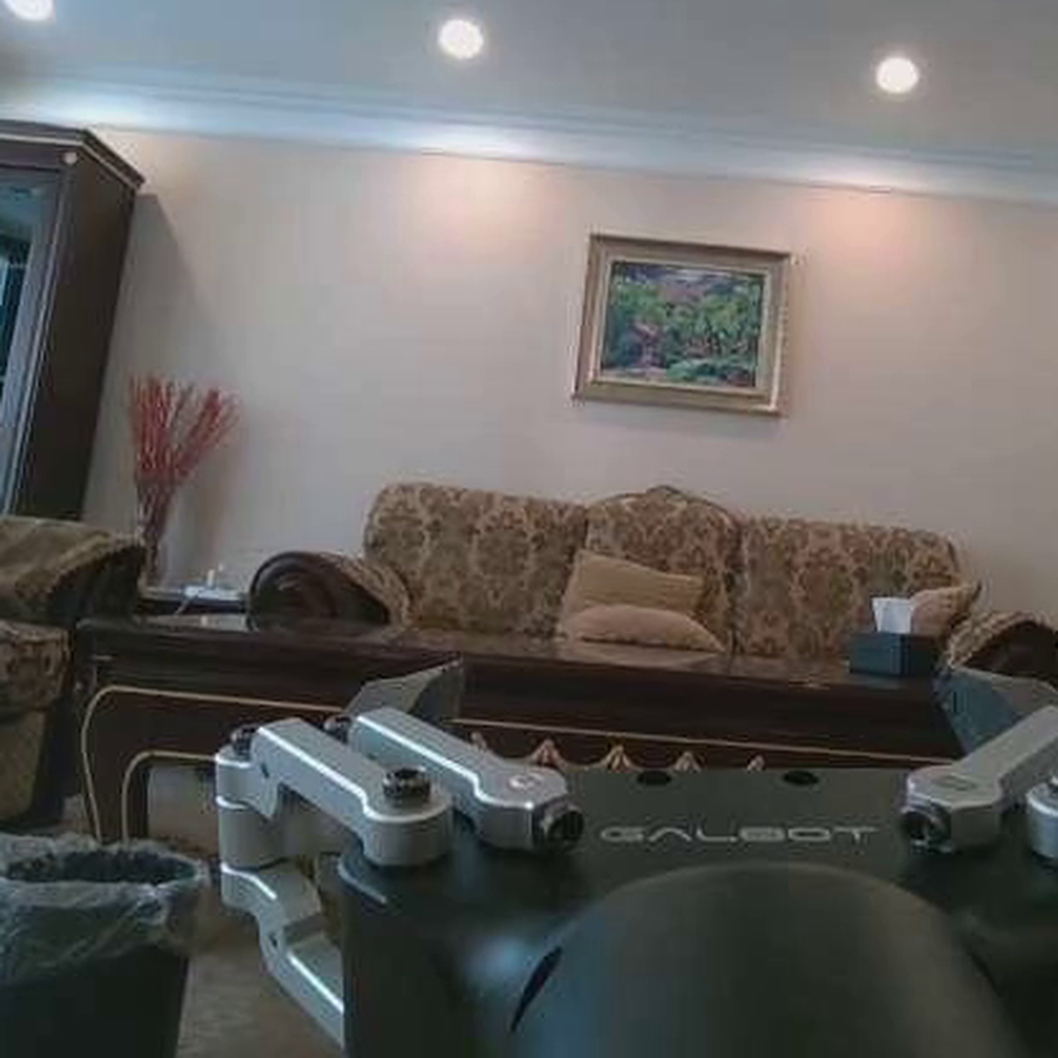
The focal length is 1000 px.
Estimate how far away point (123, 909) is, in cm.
100.1
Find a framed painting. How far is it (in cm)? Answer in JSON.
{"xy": [685, 324], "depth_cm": 386.1}
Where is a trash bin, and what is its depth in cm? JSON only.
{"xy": [69, 934], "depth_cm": 98.4}
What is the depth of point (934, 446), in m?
3.809
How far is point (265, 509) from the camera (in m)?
3.736
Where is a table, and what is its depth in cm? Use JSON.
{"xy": [492, 690], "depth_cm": 154.6}
